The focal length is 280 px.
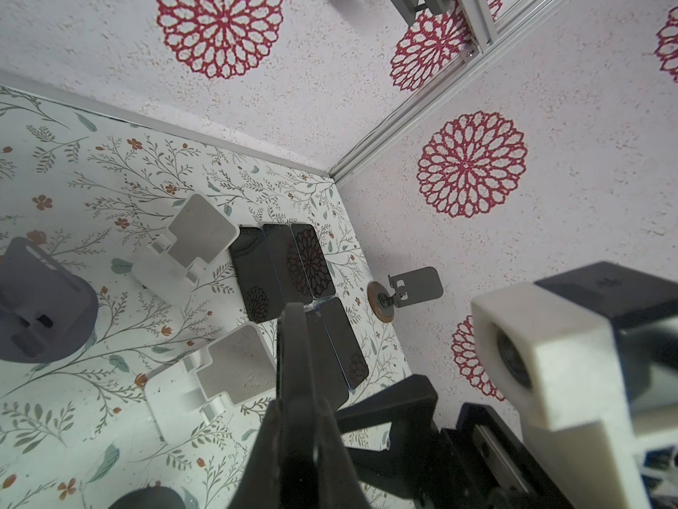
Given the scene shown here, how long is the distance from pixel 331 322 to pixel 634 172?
1.778 feet

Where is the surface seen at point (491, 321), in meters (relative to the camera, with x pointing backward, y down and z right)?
(-0.108, 0.022, 0.052)

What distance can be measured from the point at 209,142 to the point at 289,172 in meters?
0.185

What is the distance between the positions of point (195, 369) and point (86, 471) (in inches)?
4.33

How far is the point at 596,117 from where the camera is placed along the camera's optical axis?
1.808ft

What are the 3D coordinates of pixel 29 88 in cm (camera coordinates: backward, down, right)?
(-29.0, -18.9, -37.2)

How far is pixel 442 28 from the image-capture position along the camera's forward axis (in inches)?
21.68

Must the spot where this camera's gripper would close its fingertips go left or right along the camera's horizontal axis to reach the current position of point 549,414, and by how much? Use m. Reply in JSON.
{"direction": "right", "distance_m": 0.073}

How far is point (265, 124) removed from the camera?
22.22 inches

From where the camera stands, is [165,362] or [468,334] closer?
[165,362]

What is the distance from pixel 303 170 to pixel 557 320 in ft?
2.223

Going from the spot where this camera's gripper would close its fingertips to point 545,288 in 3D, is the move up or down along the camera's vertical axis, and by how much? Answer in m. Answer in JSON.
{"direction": "up", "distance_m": 0.040}

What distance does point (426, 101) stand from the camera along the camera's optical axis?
2.223 ft

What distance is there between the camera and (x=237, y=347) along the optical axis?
0.267 metres

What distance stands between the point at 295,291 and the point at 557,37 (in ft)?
2.085

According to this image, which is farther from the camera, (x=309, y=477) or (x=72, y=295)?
(x=72, y=295)

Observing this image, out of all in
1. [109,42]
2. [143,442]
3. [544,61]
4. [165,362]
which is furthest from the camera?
[544,61]

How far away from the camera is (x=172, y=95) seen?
42.5cm

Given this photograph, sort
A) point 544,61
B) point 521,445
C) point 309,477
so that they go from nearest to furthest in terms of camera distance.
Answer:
point 309,477, point 521,445, point 544,61

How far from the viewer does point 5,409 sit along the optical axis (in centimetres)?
19.0

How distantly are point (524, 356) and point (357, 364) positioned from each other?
0.465 meters

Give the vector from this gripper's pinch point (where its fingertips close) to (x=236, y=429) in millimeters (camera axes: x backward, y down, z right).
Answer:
(-230, 144, -108)

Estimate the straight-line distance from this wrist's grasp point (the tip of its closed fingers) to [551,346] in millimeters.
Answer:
75

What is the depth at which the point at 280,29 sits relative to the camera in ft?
1.369

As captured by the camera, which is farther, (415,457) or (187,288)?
(187,288)

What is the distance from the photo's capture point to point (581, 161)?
56.4 cm

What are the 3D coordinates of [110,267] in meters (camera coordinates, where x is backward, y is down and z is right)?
(-0.285, 0.013, -0.256)
